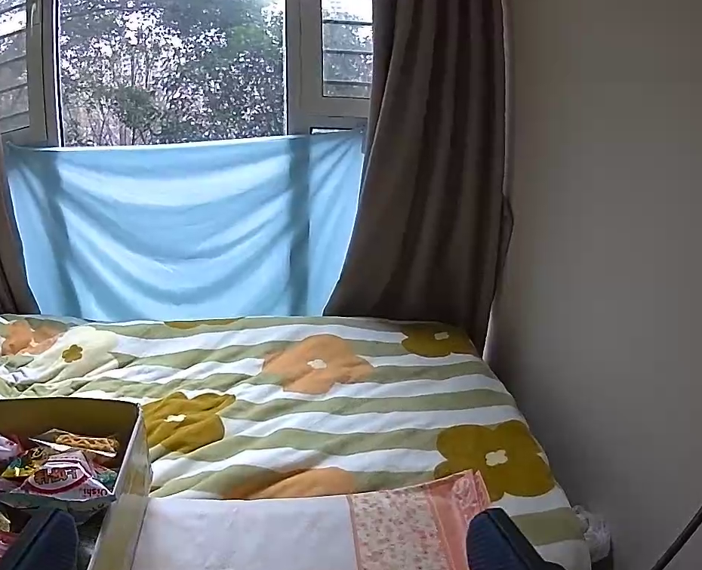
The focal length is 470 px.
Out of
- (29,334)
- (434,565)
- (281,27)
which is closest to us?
(434,565)

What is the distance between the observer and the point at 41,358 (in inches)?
44.24

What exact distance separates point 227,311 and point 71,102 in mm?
1062

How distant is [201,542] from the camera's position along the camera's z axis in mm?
465

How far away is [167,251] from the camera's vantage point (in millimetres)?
1623

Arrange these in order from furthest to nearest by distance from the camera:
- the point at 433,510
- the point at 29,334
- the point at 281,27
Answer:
the point at 281,27 → the point at 29,334 → the point at 433,510

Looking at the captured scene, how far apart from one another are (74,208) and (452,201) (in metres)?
1.36

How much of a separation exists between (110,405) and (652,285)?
40.03 inches

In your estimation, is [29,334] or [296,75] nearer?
[29,334]

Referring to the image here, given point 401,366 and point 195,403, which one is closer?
point 195,403

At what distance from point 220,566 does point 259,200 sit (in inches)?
54.05

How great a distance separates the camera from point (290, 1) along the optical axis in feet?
4.93

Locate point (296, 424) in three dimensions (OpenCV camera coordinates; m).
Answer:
(-0.118, 0.308, 0.990)

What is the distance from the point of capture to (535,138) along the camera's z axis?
4.307 feet

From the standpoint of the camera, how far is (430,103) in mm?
1478

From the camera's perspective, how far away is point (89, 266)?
157.5 cm

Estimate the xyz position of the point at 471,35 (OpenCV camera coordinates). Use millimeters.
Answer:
(425, -841, 1354)

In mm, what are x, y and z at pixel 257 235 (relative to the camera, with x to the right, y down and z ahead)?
(-336, -187, 1676)

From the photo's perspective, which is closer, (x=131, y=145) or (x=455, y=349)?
(x=455, y=349)

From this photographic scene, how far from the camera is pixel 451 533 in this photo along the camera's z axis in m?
0.51

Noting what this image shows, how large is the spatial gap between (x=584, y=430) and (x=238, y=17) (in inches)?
69.10

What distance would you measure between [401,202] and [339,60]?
59.1 centimetres

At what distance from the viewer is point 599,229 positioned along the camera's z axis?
1.03m
